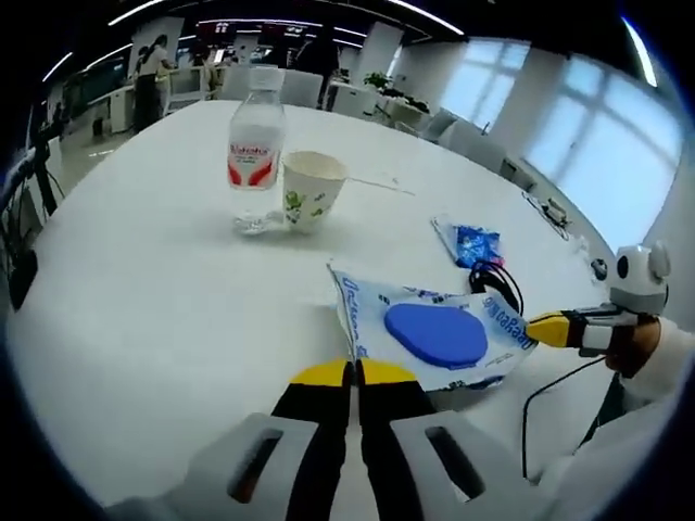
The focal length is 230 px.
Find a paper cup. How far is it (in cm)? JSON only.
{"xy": [310, 190], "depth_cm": 22.2}
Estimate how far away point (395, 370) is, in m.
0.095
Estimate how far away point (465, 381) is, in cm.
14.6
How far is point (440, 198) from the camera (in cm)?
48.1
